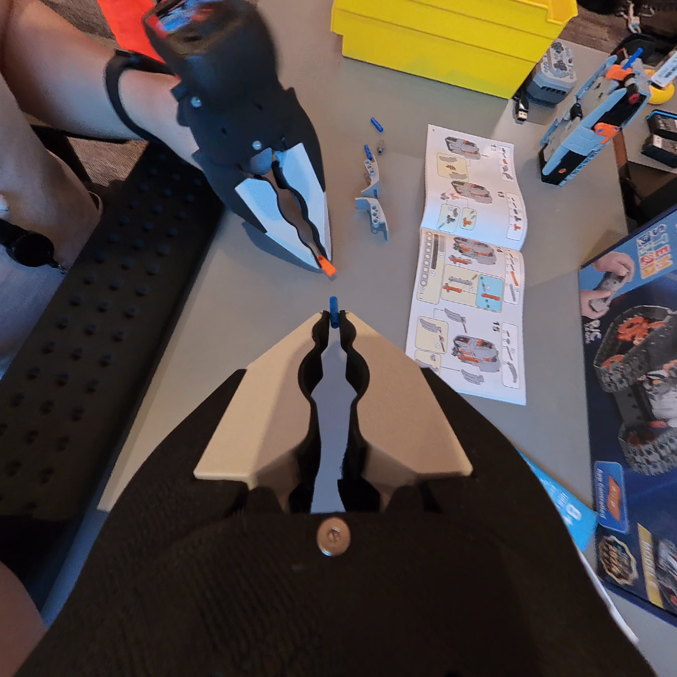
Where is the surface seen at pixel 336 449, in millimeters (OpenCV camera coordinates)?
(-2, 98, 250)

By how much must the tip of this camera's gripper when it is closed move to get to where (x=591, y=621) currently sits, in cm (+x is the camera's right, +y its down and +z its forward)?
(4.0, 5.7, -11.0)

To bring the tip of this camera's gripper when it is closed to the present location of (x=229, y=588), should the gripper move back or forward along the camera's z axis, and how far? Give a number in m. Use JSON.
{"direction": "back", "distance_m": 0.109}

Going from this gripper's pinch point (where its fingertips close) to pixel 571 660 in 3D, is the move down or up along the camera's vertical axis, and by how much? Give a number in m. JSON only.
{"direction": "down", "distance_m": 0.056}

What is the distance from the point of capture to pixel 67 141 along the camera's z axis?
44.3cm

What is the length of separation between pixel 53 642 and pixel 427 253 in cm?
34.0

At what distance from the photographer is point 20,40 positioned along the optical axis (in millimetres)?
229

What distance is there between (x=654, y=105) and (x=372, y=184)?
56.3 cm

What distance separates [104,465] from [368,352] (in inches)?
9.49

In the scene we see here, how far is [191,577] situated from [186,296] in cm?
27.7

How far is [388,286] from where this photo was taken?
0.309m

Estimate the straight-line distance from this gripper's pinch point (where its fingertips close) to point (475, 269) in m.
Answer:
0.236

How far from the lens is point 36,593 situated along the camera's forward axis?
0.186 meters

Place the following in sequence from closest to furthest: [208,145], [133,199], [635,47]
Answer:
[208,145], [133,199], [635,47]

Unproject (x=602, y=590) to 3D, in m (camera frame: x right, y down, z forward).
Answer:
(0.217, 0.208, 0.234)

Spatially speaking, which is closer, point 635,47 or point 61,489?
point 61,489

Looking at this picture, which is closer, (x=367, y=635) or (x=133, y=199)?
(x=367, y=635)

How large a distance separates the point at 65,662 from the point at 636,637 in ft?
1.262

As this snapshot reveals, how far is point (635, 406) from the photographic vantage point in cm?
24.3

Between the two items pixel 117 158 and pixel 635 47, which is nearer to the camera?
pixel 635 47

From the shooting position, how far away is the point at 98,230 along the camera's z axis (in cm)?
26.5

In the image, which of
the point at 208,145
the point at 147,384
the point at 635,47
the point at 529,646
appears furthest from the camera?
the point at 635,47

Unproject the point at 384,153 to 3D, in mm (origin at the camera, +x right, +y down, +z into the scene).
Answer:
(61, -241, 371)

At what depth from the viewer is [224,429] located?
0.244 feet

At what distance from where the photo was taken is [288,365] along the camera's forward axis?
0.097 metres

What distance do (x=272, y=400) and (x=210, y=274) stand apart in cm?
24.6

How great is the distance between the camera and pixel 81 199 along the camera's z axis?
30.7 centimetres
